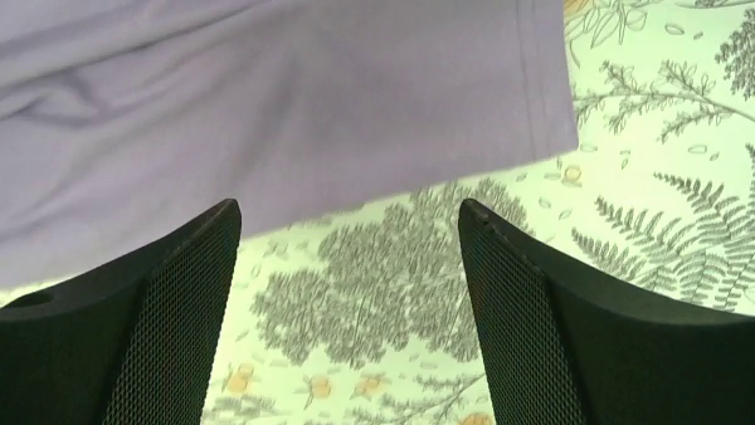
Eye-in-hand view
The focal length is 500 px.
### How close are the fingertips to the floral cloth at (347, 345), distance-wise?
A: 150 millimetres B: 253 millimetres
A

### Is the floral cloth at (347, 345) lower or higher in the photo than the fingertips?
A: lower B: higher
A

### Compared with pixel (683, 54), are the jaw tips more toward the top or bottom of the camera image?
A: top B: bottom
B

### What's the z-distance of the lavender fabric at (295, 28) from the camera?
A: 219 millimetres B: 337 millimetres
A

